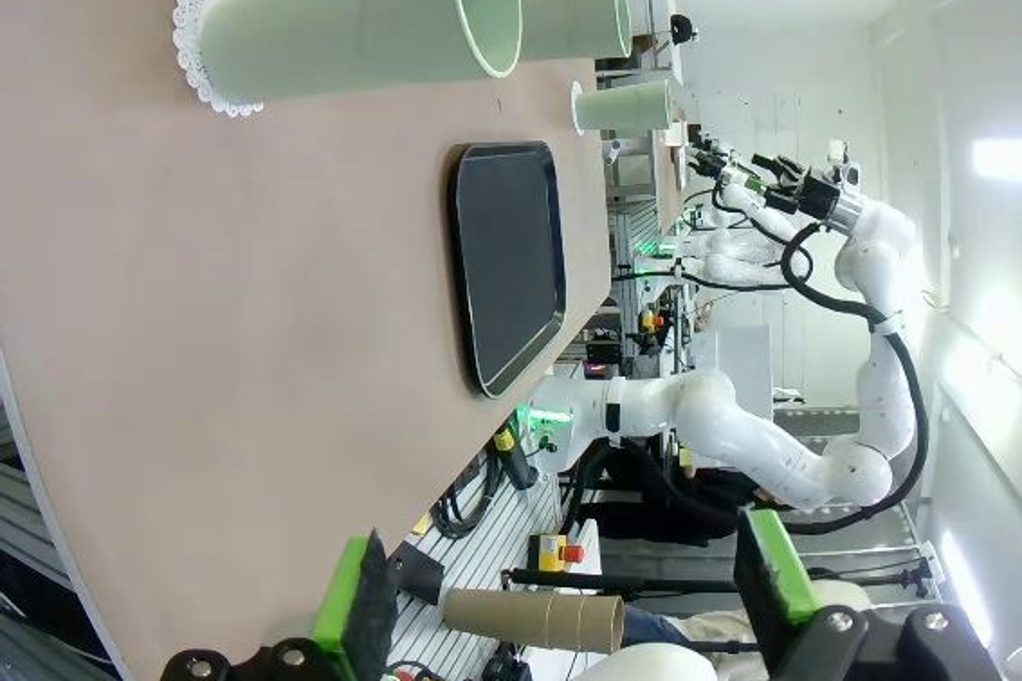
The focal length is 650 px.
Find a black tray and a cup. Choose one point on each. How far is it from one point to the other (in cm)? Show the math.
Black tray: at (501, 182), depth ≈ 68.6 cm
Cup: at (415, 6), depth ≈ 25.1 cm
Difference across the image ≈ 1.3 cm
Depth difference = 68.6 - 25.1 = 43.5 cm
Straight-line distance = √(difference across the image² + depth difference²) = √(1.3² + 43.5²) = 43.5 cm
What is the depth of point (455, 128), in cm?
58.5
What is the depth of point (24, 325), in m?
0.196
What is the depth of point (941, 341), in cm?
370.2
